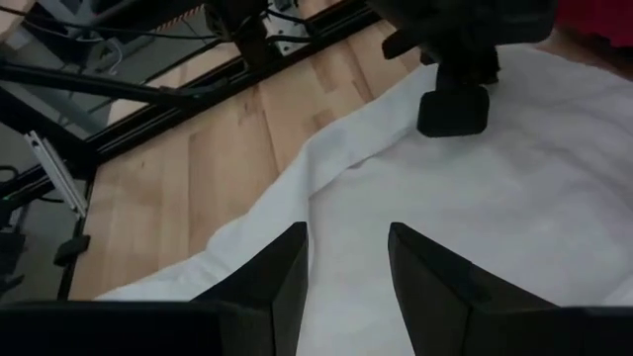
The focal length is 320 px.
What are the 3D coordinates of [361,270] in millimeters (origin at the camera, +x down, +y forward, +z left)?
(84, 300, -39)

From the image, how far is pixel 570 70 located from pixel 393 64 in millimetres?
196

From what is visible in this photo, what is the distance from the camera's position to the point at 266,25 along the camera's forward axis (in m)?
0.538

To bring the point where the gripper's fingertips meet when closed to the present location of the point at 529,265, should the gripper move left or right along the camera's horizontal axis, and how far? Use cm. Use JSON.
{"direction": "right", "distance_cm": 15.4}

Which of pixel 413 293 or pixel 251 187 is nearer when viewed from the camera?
pixel 413 293

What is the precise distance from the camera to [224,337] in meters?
0.036

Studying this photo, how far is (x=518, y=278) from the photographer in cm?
24.8

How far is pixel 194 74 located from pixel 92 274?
37.9 cm

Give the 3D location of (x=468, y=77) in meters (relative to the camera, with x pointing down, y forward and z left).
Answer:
(-0.090, 0.279, -0.130)

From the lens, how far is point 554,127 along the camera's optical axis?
303mm

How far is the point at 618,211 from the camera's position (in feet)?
0.810

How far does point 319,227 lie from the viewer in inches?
13.40

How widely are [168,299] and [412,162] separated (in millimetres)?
307

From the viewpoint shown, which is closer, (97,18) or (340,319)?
(340,319)

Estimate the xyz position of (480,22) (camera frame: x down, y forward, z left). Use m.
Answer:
(-0.122, 0.246, -0.124)

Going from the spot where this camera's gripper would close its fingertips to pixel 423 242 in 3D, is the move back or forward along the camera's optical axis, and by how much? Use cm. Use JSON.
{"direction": "back", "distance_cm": 2.2}

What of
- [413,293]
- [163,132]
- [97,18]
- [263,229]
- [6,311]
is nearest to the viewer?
[6,311]

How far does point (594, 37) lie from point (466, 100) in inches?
8.04

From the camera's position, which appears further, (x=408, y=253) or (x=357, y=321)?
(x=357, y=321)

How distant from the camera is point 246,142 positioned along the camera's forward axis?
1.506 feet

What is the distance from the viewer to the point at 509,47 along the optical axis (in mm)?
372

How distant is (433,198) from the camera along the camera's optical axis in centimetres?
31.0

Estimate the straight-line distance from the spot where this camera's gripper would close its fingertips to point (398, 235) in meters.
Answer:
0.020

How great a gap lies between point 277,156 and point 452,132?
0.734 ft

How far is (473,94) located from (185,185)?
382 mm

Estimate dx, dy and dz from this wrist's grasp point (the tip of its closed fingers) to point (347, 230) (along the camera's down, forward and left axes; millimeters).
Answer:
(33, 218, -18)

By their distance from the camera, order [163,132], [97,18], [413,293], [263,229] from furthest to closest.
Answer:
[97,18] > [163,132] > [263,229] > [413,293]
